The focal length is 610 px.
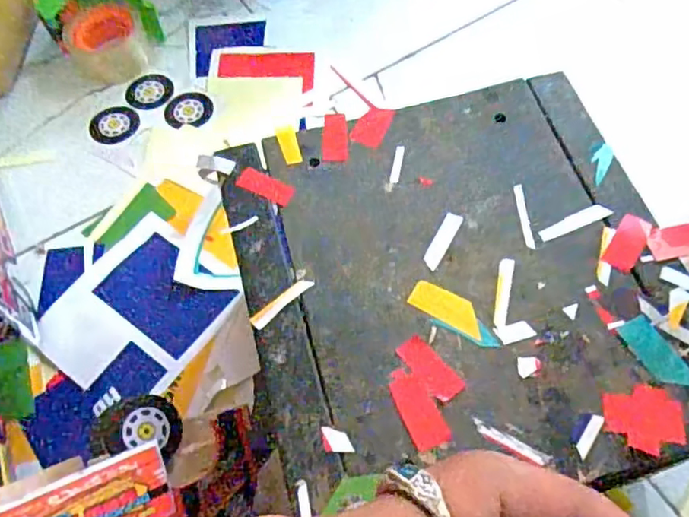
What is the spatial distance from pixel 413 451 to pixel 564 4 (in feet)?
2.12

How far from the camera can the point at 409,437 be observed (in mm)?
337

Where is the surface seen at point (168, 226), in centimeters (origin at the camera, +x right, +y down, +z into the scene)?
(-18.1, -3.2, 62.5)

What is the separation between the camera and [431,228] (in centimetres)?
39.9

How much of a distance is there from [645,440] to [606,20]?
0.58 m

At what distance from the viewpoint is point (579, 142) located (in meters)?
0.42

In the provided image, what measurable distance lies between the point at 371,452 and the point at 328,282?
0.11 m

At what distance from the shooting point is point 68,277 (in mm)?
604

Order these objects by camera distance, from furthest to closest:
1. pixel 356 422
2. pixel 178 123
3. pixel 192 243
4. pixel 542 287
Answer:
pixel 178 123 > pixel 192 243 > pixel 542 287 > pixel 356 422

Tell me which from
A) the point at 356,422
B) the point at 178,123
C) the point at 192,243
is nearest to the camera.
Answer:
the point at 356,422

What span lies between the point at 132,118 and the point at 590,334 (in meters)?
0.55

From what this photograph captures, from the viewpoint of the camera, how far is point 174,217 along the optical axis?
2.071 feet

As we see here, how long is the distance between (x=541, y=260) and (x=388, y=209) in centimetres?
10.4

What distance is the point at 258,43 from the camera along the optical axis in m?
0.75

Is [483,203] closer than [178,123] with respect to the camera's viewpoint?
Yes

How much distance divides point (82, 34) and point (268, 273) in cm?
50.4

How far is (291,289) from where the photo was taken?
14.94 inches

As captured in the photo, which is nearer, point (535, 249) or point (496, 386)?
point (496, 386)

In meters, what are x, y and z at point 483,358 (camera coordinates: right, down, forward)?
(0.081, 0.059, 0.356)

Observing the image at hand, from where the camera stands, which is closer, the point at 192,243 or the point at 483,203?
the point at 483,203

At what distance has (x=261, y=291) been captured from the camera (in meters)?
0.38

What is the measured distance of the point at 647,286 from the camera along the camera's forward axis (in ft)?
1.22

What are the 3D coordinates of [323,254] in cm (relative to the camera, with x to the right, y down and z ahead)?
(-1.4, -0.3, 39.2)
